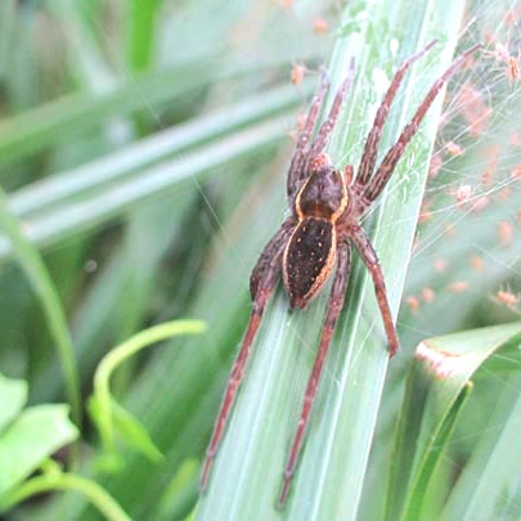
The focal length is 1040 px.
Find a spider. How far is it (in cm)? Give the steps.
Position in the image: (323, 238)
Edges: (203, 489), (431, 41)
Apparent span = √((431 − 203)² + (489 − 41)²) = 503 px
Real span ≈ 6.6 cm
Distance from the camera = focal length × real span ÷ apparent span = 1040 × 6.6 ÷ 503 = 13.6 cm
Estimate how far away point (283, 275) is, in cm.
13.3
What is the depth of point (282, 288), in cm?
13.3
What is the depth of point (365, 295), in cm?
12.9
